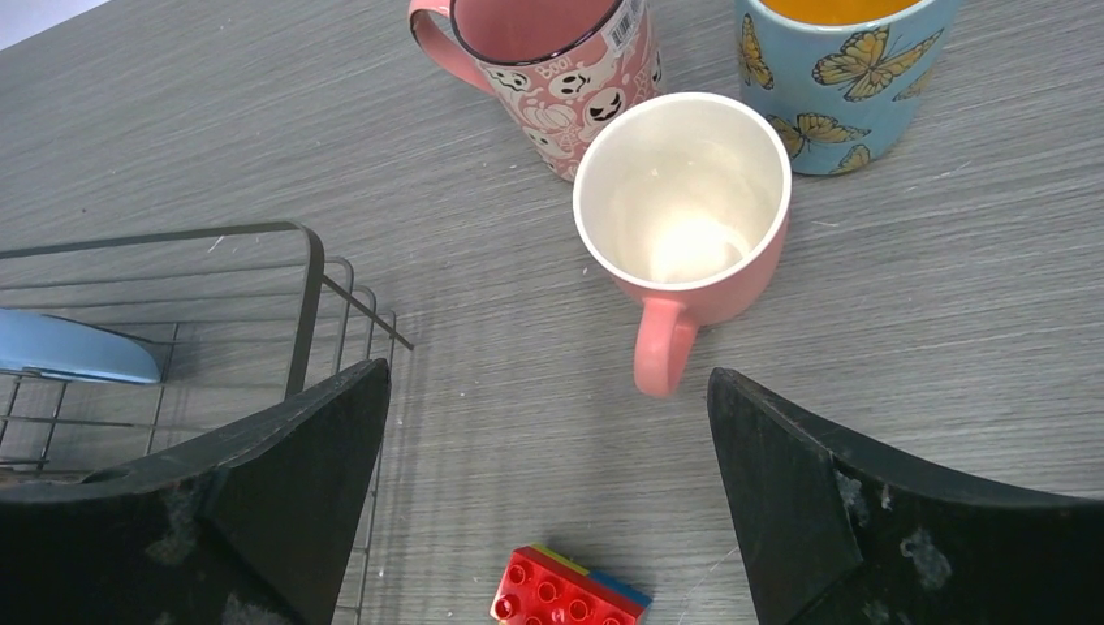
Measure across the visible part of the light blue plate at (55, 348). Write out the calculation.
Physical size ≈ 3.3 cm
Edges: (75, 380), (83, 325)
Apparent size = √((83 - 75)² + (380 - 325)²) = 56 px
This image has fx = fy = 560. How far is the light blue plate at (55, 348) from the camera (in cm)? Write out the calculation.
Depth = focal length · physical size / apparent size = 560 · 3.3 / 56 = 33.0 cm
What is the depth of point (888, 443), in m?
0.256
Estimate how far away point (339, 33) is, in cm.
46.1
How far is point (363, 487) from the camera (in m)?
0.134
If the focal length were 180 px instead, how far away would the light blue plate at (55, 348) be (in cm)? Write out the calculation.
Depth = focal length · physical size / apparent size = 180 · 3.3 / 56 = 10.6 cm
